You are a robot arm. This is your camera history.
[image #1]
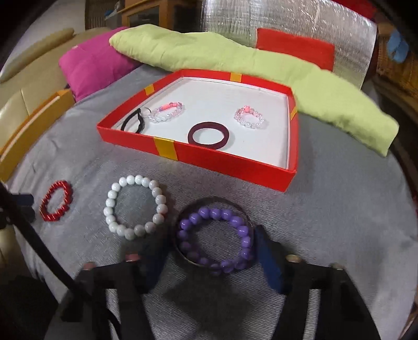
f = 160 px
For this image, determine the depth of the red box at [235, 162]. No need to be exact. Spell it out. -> One hundred forty millimetres
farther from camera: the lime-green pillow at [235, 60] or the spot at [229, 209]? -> The lime-green pillow at [235, 60]
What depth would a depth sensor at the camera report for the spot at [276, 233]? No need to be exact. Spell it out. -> One hundred twenty-three millimetres
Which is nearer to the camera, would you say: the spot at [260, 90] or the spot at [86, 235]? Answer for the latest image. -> The spot at [86, 235]
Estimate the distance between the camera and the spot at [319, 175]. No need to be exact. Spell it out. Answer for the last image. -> One hundred sixty-six millimetres
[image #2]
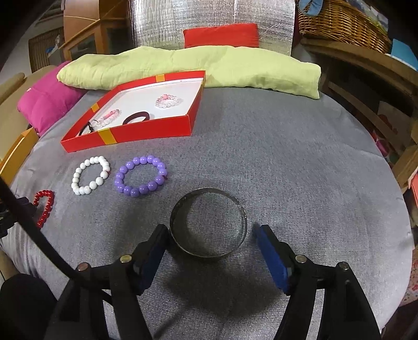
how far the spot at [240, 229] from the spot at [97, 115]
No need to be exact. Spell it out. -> Three hundred ninety-four millimetres
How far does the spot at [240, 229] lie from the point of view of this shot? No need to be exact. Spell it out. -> One hundred twenty-three millimetres
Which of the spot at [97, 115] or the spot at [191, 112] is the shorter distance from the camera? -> The spot at [191, 112]
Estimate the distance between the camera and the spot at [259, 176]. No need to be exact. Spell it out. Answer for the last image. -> One hundred fifty-eight millimetres
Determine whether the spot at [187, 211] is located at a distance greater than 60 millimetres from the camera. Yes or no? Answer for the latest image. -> Yes
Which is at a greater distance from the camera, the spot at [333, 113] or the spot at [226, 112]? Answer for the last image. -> The spot at [333, 113]
